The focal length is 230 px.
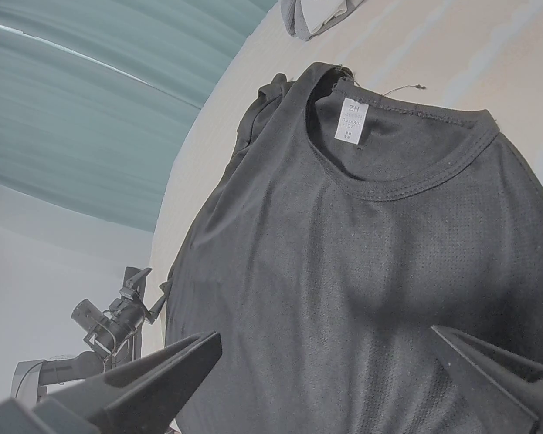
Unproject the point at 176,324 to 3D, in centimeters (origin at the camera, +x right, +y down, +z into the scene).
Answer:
(-19.5, 20.9, 41.6)

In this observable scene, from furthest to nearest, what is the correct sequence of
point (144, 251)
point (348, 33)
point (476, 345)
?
point (144, 251)
point (348, 33)
point (476, 345)

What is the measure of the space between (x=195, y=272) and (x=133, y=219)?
2.398m

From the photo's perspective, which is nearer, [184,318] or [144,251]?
[184,318]

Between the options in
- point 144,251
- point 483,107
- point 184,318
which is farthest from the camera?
point 144,251

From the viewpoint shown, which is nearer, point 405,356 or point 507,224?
point 507,224

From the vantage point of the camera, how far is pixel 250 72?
0.558m

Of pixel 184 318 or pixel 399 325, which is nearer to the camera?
pixel 399 325

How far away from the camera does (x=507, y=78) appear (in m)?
0.072

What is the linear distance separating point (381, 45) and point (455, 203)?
0.585 ft

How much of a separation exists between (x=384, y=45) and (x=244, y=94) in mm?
402

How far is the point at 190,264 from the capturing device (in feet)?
1.339

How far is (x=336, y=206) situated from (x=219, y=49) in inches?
62.31

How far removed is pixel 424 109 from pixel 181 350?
0.182 meters

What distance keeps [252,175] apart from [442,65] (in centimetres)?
22.7

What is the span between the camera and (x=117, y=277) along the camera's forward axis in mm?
2284

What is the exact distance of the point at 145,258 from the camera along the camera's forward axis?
93.45 inches

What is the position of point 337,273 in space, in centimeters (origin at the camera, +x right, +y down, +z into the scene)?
(4.2, 3.8, 14.2)

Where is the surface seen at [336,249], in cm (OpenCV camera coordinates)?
(4.4, 2.2, 14.8)

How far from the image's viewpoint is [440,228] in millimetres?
94

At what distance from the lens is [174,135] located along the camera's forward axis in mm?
1705

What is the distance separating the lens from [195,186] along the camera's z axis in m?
0.597

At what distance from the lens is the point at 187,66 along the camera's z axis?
1323 millimetres
